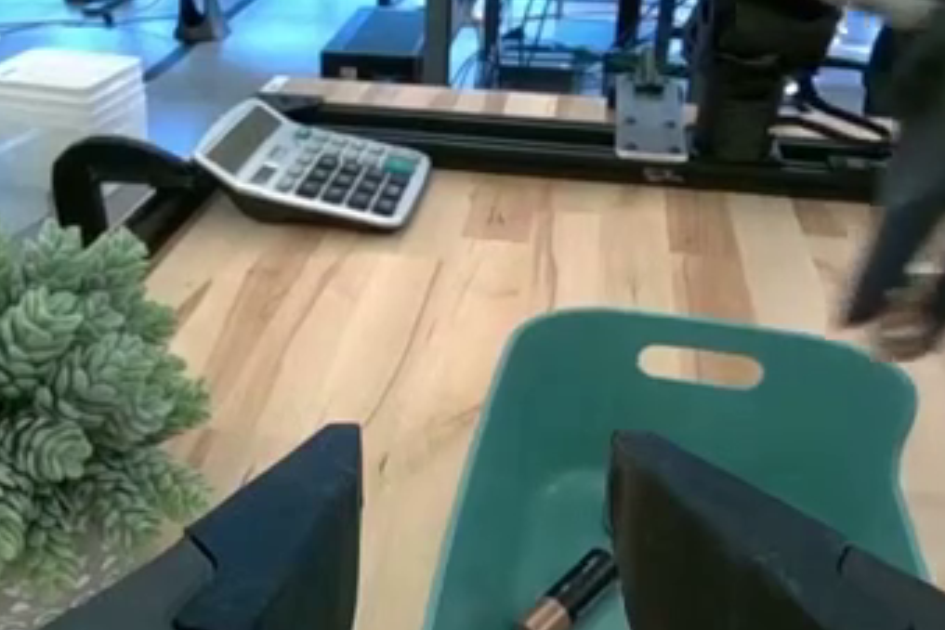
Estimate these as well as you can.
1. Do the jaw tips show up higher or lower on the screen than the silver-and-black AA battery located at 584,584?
higher
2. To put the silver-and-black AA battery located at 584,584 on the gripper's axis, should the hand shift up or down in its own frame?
down
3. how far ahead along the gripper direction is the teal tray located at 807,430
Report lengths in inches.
approx. 8.6 in
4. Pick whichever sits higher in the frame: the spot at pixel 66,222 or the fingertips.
the spot at pixel 66,222
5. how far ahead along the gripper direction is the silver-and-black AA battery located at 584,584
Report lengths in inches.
approx. 6.9 in
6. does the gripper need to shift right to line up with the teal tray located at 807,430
yes
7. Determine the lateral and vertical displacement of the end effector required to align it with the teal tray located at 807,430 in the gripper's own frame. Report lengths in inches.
5.6 in right; 4.2 in down
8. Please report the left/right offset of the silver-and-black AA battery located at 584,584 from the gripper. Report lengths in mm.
51 mm right
